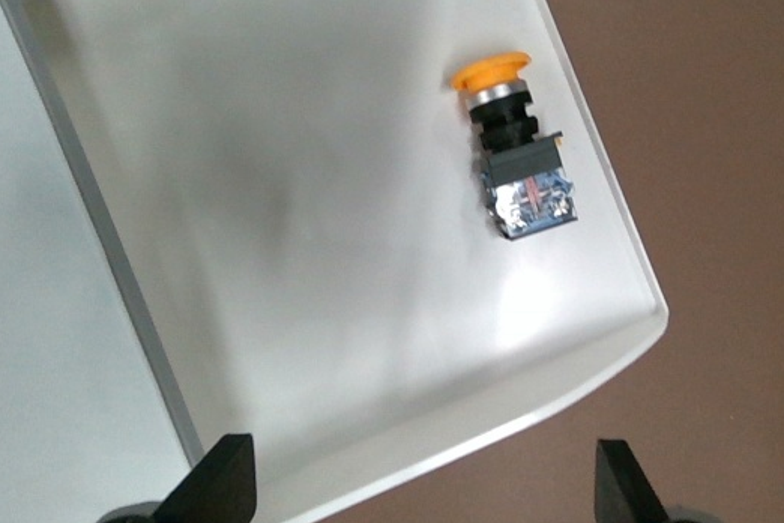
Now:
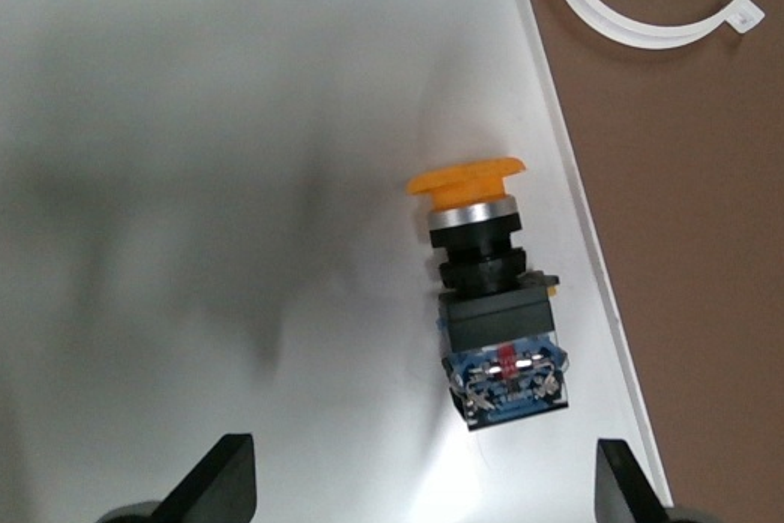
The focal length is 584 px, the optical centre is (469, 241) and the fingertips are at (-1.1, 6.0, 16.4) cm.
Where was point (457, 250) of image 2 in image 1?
[489, 120]
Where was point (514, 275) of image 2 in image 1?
[530, 134]
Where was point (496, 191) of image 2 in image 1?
[512, 76]
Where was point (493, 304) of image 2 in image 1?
[518, 153]
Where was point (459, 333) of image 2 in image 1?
[497, 174]
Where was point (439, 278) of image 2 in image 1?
[479, 148]
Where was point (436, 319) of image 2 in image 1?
[479, 177]
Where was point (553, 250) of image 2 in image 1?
[558, 121]
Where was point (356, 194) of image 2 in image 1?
[414, 96]
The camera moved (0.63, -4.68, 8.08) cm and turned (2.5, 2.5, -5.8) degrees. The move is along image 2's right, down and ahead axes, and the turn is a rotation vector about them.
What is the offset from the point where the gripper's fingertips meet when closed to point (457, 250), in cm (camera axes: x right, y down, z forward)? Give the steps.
In image 1: (489, 120)
Lens distortion: small
Without the rotation = (489, 120) rotated by (-2.5, -2.5, 5.8) degrees = (474, 148)
Shift in y = 148 - 250 = -102 px
Pixels from centre = 148 - 241 = -93 px
Depth = (focal length × move down - pixels from centre × move ahead) / shift = (584 × (-4.68) - (-93) × 8.08) / (-102) = (-2733.12 - (-751.44)) / (-102) = -1981.68 / (-102) = 19.4 cm
Right of the camera = (x - centre x) × depth / focal length = (457 - 469) × 19.4 / 584 = -0.4 cm
Down from the camera = (y - centre y) × depth / focal length = (250 - 241) × 19.4 / 584 = 0.3 cm
From the fingertips = (right, down, depth) - fingertips = (-0.4, 0.3, 19.4) - (-1.1, 6.0, 16.4) = (0.7, -5.7, 3.0) cm
Is that point where the fingertips would close? no
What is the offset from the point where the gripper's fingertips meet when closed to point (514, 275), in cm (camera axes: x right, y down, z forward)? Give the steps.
In image 1: (530, 134)
Lens distortion: small
Without the rotation = (530, 134) rotated by (-2.5, -2.5, 5.8) degrees = (513, 166)
Shift in y = 166 - 275 = -109 px
Pixels from centre = 166 - 241 = -75 px
Depth = (focal length × move down - pixels from centre × move ahead) / shift = (584 × (-4.68) - (-75) × 8.08) / (-109) = (-2733.12 - (-606)) / (-109) = -2127.12 / (-109) = 19.5 cm
Right of the camera = (x - centre x) × depth / focal length = (514 - 469) × 19.5 / 584 = 1.5 cm
Down from the camera = (y - centre y) × depth / focal length = (275 - 241) × 19.5 / 584 = 1.1 cm
From the fingertips = (right, down, depth) - fingertips = (1.5, 1.1, 19.5) - (-1.1, 6.0, 16.4) = (2.6, -4.9, 3.1) cm
Is that point where the fingertips would close? no
